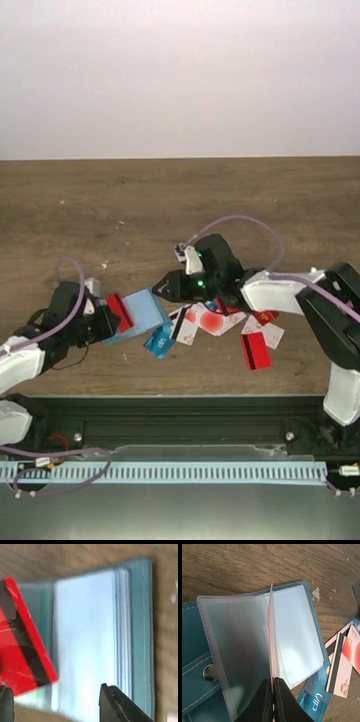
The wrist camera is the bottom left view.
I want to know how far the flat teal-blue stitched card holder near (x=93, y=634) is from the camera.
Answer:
approximately 16.8cm
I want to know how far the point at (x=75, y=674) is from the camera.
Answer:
approximately 17.9cm
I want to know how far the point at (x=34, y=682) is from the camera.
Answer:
approximately 19.4cm
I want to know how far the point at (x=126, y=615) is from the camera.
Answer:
approximately 15.6cm
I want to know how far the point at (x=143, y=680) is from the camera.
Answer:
approximately 15.3cm
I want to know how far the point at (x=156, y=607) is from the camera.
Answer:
approximately 15.3cm
